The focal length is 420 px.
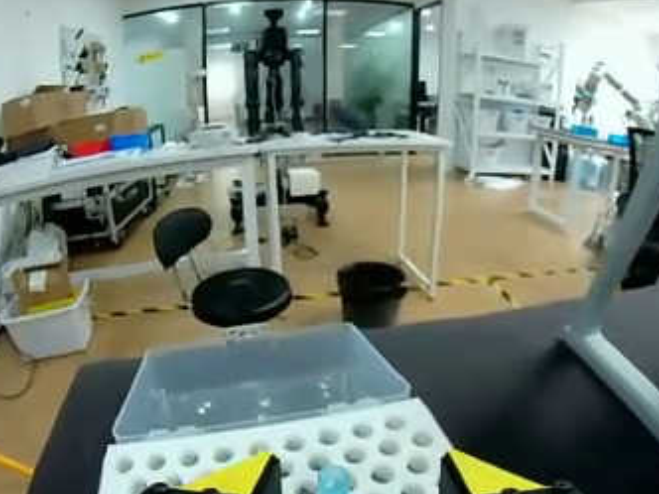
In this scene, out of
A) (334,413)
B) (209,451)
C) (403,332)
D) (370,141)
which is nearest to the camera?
(209,451)

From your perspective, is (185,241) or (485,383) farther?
(185,241)

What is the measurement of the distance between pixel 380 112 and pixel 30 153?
495.3 cm

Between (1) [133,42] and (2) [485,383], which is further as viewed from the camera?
(1) [133,42]

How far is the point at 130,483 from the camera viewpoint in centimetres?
11.7

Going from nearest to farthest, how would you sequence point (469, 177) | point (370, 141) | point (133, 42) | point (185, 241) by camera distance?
point (185, 241), point (370, 141), point (469, 177), point (133, 42)

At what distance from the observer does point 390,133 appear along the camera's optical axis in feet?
6.202

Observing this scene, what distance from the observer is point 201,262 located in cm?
186.2

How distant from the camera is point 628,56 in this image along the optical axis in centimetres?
433.5

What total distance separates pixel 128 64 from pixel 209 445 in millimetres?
6014

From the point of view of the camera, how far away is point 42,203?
7.829 ft

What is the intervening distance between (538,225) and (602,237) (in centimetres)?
53.9

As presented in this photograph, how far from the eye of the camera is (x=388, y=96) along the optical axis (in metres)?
5.667

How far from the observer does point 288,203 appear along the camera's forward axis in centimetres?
306.9

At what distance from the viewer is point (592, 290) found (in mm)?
274

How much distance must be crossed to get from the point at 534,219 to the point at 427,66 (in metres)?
3.254

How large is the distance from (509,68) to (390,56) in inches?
71.66

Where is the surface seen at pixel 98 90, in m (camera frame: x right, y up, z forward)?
(-2.502, 1.762, 3.863)

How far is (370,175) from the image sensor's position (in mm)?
4486

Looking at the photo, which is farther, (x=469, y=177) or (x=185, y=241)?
(x=469, y=177)

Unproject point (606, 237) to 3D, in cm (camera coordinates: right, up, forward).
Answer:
(201.9, 12.9, 262.5)

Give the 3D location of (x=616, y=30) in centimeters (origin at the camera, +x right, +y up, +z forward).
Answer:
(373.6, 309.7, 417.5)

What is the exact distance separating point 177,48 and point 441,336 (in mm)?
5803
